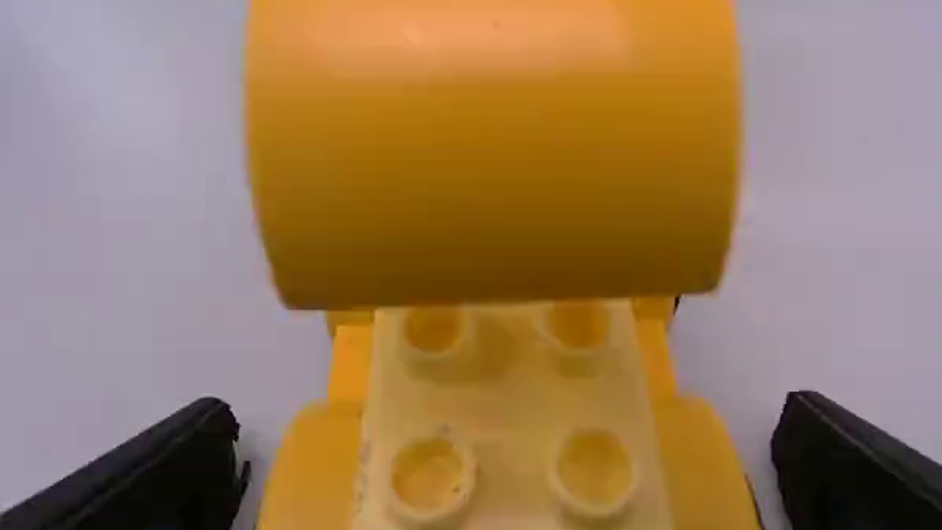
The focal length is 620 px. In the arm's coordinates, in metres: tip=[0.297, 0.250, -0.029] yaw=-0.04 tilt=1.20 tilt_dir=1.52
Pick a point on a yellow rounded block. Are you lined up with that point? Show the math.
Yellow rounded block: at (496, 134)
Where the gripper would land if lowered straight down: (509, 430)
Gap right in the image ≈ -0.003 m
Gap up in the image ≈ -0.008 m (as if seen from straight overhead; perspective puts the point's pixel above the landing spot)
Image right, in the arm's axes = (cos(yaw), sin(yaw)) = (cos(-0.04), sin(-0.04)) = (0.999, -0.040)
Image up, in the arm's axes = (-sin(yaw), cos(yaw)) = (0.040, 0.999)
Move = gap right × image right + gap up × image up = -0.003 × (0.999, -0.040) + (-0.008) × (0.040, 0.999) = (-0.003, -0.008) m
Goal = tip + move = (0.297, 0.250) + (-0.003, -0.008) = (0.294, 0.242) m
Length of the move = √((-0.003)² + (-0.008)²) = 0.009 m
Lined up (within 0.02 m)? 0.009 < 0.02, so yes
